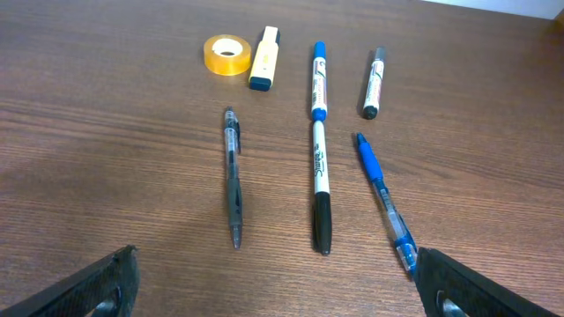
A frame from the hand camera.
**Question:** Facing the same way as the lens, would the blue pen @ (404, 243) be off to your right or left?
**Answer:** right

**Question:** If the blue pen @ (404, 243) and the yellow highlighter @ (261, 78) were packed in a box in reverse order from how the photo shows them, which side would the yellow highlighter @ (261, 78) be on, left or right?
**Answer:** right

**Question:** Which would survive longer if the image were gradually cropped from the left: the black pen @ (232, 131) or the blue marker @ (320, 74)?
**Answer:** the blue marker

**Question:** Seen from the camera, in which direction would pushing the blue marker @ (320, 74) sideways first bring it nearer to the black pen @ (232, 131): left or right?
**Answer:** left

